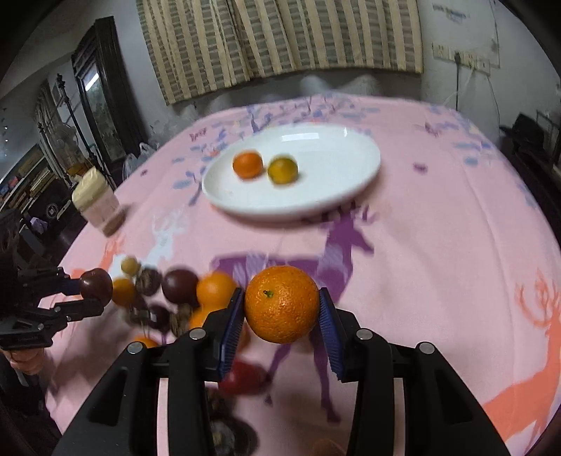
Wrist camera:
How much farther the surface at (195, 220) is than the surface at (416, 329) from the camera: 0.147 metres.
Checking the surface at (313, 258) against the surface at (100, 204), the one with less depth is the surface at (313, 258).
Measured point to point, the surface at (100, 204) and the surface at (338, 127) are 0.447 metres apart.
